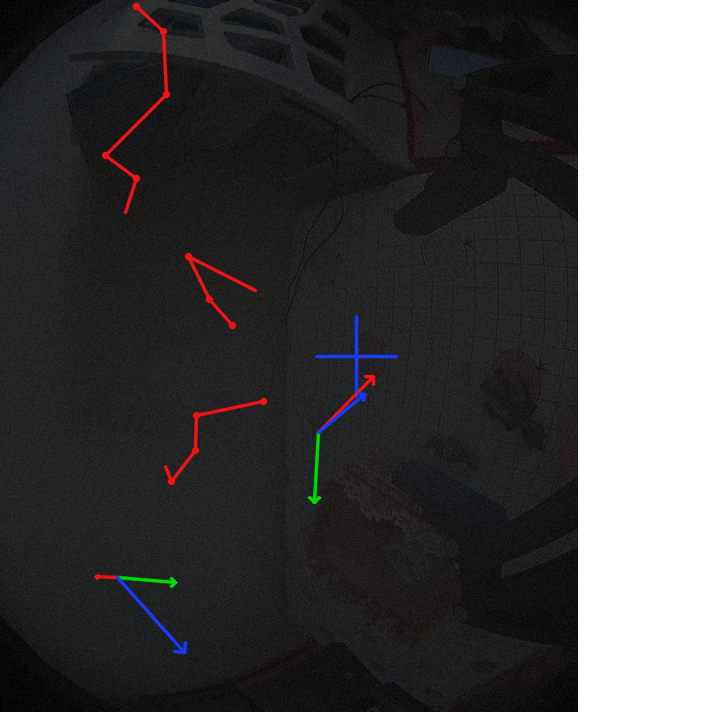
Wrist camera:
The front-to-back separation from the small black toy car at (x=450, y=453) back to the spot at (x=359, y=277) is 0.127 metres.
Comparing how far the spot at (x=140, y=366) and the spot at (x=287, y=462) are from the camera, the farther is the spot at (x=287, y=462).
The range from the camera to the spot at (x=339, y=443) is 0.453 metres.
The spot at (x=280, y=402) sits 0.611 metres from the camera.
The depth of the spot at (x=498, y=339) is 0.261 metres.
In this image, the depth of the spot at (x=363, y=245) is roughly 0.396 metres.
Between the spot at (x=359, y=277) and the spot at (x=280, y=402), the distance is 0.338 metres.
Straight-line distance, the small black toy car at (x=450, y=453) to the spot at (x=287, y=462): 0.384 metres.
